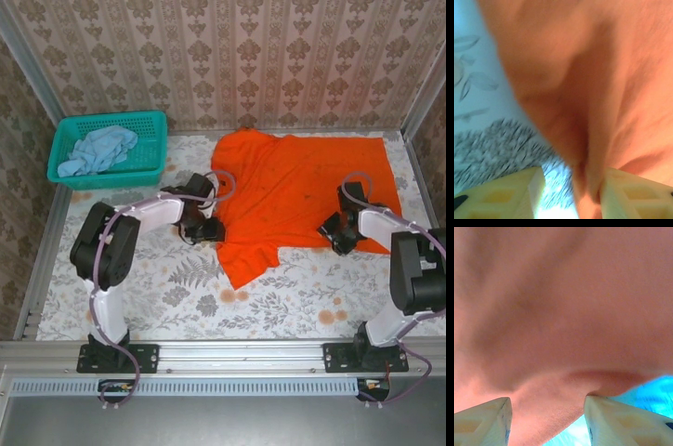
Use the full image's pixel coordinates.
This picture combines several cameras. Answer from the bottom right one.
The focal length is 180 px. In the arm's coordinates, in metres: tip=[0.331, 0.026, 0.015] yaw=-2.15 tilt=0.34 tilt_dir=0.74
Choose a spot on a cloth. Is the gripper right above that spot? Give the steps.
Cloth: at (536, 295)
Spot straight below the gripper: (552, 397)
Error right in the picture ≈ -0.009 m
Error up in the picture ≈ 0.054 m
Picture right, in the arm's axes = (cos(yaw), sin(yaw)) = (cos(-2.15), sin(-2.15)) = (-0.547, -0.837)
Picture up, in the arm's axes = (-sin(yaw), cos(yaw)) = (0.837, -0.547)
Move = error right * picture right + error up * picture up = -0.009 * (-0.547, -0.837) + 0.054 * (0.837, -0.547) = (0.050, -0.022) m
Goal = tip + move = (0.331, 0.026) + (0.050, -0.022) = (0.381, 0.004) m
Length of the move = sqrt(0.050^2 + (-0.022)^2) = 0.055 m
Lined up (within 0.02 m)? 0.055 >= 0.02, so no
